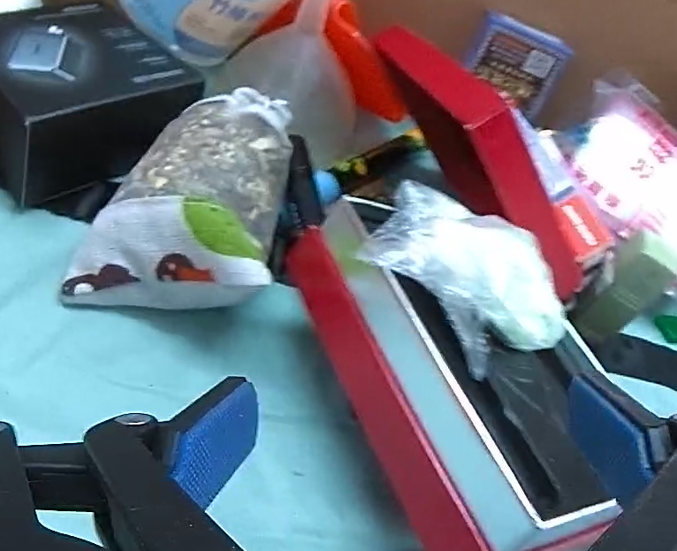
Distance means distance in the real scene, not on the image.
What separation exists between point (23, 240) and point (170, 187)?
7.1cm

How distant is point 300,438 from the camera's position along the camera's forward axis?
0.745 feet

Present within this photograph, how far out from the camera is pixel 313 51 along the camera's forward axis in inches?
13.20

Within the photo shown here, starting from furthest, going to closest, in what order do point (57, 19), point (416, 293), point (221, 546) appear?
point (57, 19), point (416, 293), point (221, 546)

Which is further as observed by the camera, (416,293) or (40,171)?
(40,171)

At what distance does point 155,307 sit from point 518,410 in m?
0.136

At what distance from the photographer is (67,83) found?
25.8 centimetres

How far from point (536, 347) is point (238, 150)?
5.48 inches

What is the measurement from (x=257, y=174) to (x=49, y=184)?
0.091 m

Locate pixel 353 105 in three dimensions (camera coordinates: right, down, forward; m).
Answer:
(0.008, -0.097, 0.371)

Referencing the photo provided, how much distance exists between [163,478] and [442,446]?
114mm

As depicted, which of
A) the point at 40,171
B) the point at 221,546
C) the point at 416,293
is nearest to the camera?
the point at 221,546

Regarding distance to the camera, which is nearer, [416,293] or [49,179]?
[416,293]

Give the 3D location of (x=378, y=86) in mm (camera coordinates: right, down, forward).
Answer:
(22, -109, 370)

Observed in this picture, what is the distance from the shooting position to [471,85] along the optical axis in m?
0.236

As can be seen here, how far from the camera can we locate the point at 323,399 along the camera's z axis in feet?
0.798

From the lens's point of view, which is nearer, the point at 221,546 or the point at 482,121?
the point at 221,546

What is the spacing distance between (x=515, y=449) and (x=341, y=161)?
21.1 cm

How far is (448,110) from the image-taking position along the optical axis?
232 millimetres

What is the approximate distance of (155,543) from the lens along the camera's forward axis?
71 mm

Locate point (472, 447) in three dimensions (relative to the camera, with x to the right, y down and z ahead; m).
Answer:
(0.037, 0.049, 0.181)

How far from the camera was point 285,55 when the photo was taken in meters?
0.335

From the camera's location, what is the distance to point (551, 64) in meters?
0.389
